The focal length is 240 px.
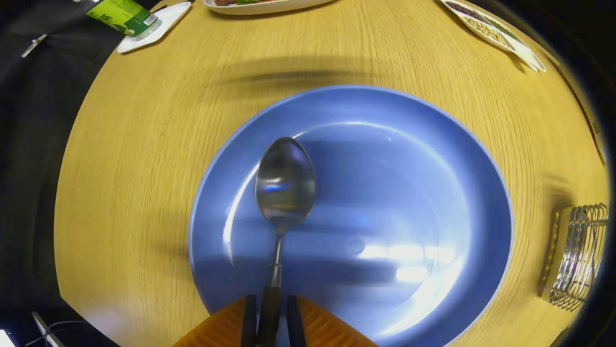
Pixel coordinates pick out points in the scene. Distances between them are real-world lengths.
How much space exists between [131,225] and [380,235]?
22.7cm

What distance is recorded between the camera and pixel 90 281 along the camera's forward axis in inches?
6.86

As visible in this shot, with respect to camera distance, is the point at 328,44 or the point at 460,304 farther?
the point at 328,44

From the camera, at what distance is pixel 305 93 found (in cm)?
14.6

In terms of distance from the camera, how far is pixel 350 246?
5.70 inches

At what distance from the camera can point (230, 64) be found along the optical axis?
207mm

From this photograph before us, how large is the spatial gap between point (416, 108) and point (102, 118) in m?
0.371

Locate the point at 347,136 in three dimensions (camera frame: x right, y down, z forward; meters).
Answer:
(0.028, -0.029, 0.160)

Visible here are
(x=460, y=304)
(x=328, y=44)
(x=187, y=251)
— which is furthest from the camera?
(x=328, y=44)

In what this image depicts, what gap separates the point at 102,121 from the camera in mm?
231

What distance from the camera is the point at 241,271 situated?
0.470ft

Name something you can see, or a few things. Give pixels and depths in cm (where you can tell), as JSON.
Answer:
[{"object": "metal spoon", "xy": [283, 189], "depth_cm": 13.8}, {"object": "blue plate", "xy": [417, 178], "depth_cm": 14.8}, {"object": "patterned flat dish", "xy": [489, 24]}, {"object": "round wooden table", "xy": [151, 142], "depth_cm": 19.9}, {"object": "green-labelled carton", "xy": [119, 13]}, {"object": "wire cutlery holder", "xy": [579, 257]}]

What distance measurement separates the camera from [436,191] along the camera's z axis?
0.144 meters

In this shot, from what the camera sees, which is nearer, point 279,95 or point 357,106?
point 357,106

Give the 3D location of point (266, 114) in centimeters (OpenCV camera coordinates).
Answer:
(-2.6, -4.5, 14.8)

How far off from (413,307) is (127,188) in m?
0.285

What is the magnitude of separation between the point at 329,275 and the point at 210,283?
81 mm

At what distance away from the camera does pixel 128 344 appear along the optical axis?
0.148 m
